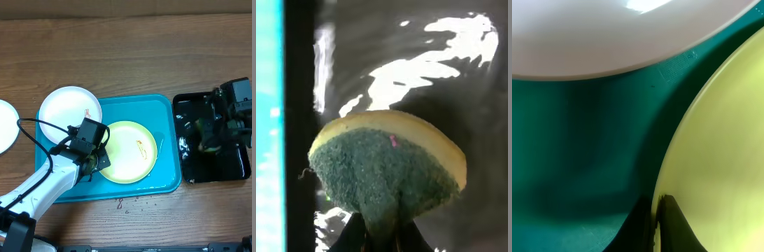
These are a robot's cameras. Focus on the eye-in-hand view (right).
Depth estimate for the spot at x=615, y=88, please.
[a] 4.1 centimeters
[b] 19.9 centimeters
[c] 9.1 centimeters
[d] 1.9 centimeters
Answer: c
Estimate how far from the lens the tray floor located at x=536, y=154 is.
[a] 9.3 centimeters
[b] 2.1 centimeters
[c] 19.5 centimeters
[d] 4.4 centimeters
Answer: a
How much distance lies between the spot at x=542, y=44 and the white plate located at x=571, y=35, point to point?
Answer: 1.0 centimeters
Please tell me the depth of the white plate located at x=571, y=35 as seen from the camera.
[a] 13.4 centimeters
[b] 8.3 centimeters
[c] 34.9 centimeters
[d] 21.6 centimeters
Answer: b
What is the depth value of the spot at x=526, y=88?
[a] 33.5 centimeters
[b] 8.8 centimeters
[c] 17.2 centimeters
Answer: b
What's the 3D distance the spot at x=615, y=88 to the tray floor located at x=536, y=154?
[a] 4.1 centimeters
[b] 7.8 centimeters
Answer: a
